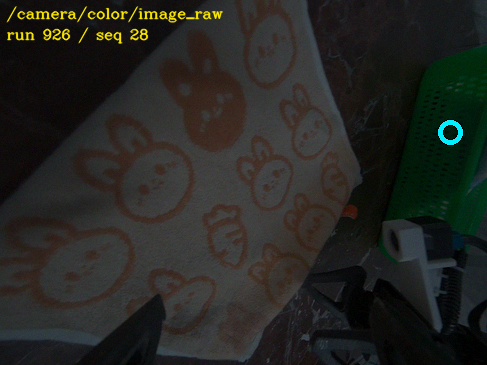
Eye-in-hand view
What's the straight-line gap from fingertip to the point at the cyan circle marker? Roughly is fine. I'd put it at 34 cm.
